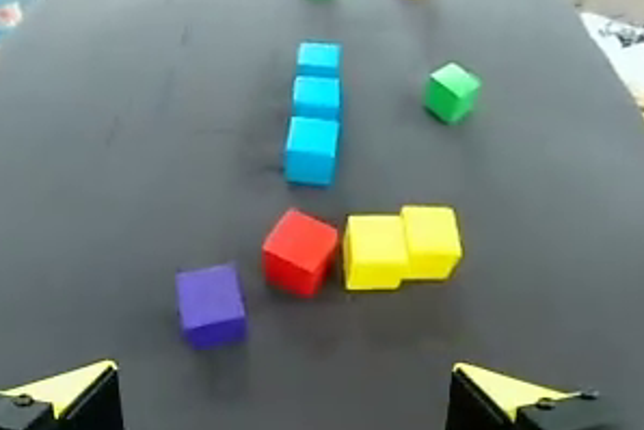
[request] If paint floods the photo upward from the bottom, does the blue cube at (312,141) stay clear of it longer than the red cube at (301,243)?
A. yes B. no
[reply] A
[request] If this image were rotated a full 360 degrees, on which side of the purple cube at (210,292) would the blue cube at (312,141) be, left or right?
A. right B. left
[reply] A
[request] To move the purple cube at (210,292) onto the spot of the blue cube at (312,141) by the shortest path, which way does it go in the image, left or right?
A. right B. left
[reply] A
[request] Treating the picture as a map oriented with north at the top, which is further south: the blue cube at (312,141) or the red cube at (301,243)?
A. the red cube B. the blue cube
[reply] A
